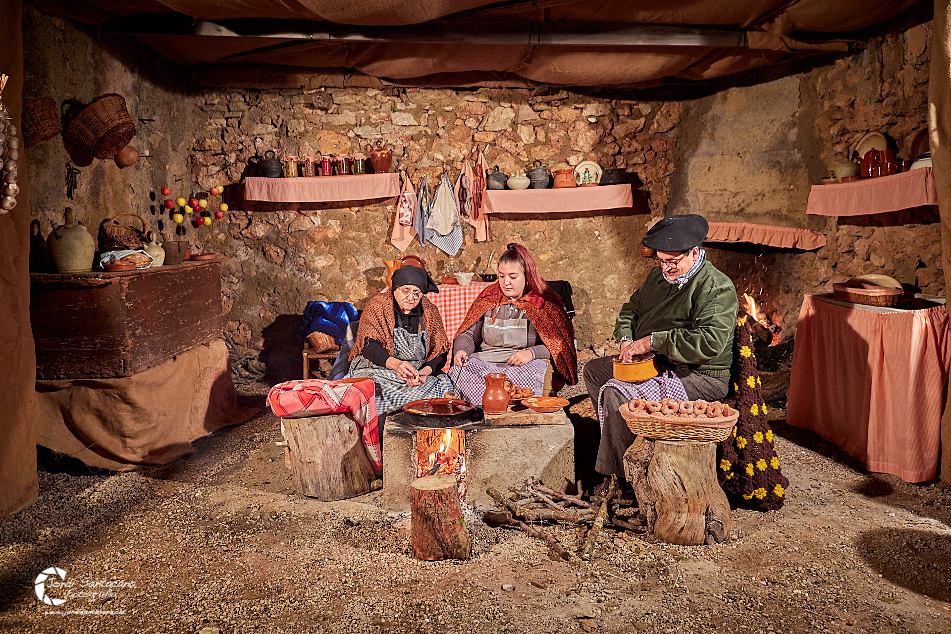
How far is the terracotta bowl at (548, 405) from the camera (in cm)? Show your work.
Opposite edges: (521, 402), (569, 402)
Actual size: about 27.8 cm
Size in pixels = 569 - 521 = 48 px
Focal length: about 620 px
Depth = focal length * actual size / size in pixels = 620 * 27.8 / 48 = 359.1 cm
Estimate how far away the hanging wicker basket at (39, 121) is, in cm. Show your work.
Opposite edges: (33, 97), (32, 145)
Actual size: about 30.2 cm
Size in pixels = sqrt((33 - 32)^2 + (145 - 97)^2) = 48 px
Depth = focal length * actual size / size in pixels = 620 * 30.2 / 48 = 390.1 cm
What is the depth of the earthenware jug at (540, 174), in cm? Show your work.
Opposite edges: (539, 160), (539, 189)
Actual size: about 29.0 cm
Size in pixels = 189 - 160 = 29 px
Depth = focal length * actual size / size in pixels = 620 * 29.0 / 29 = 620.0 cm
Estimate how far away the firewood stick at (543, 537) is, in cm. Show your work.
Opposite edges: (514, 518), (571, 557)
Actual size: about 33.3 cm
Size in pixels = sqrt((571 - 514)^2 + (557 - 518)^2) = 69 px
Depth = focal length * actual size / size in pixels = 620 * 33.3 / 69 = 299.2 cm
